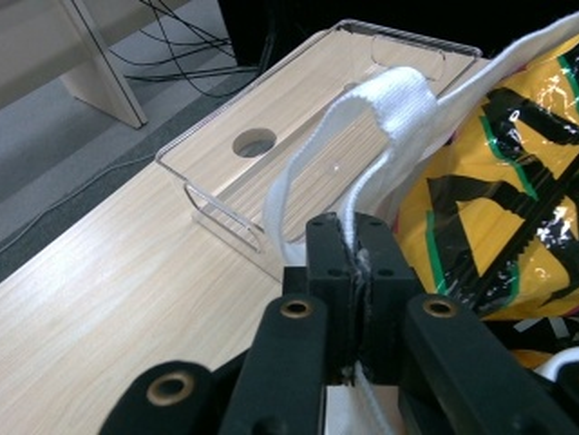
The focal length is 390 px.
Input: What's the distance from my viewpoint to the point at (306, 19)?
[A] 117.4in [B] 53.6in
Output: [B] 53.6in
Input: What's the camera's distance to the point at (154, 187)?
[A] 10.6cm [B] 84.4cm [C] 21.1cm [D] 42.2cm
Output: [D] 42.2cm
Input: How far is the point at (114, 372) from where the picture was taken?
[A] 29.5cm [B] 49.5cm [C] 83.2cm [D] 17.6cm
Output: [A] 29.5cm
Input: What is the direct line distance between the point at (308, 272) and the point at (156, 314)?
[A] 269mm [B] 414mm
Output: [A] 269mm
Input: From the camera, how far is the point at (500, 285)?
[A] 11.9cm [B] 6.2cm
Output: [A] 11.9cm
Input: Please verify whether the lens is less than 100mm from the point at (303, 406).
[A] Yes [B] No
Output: [A] Yes
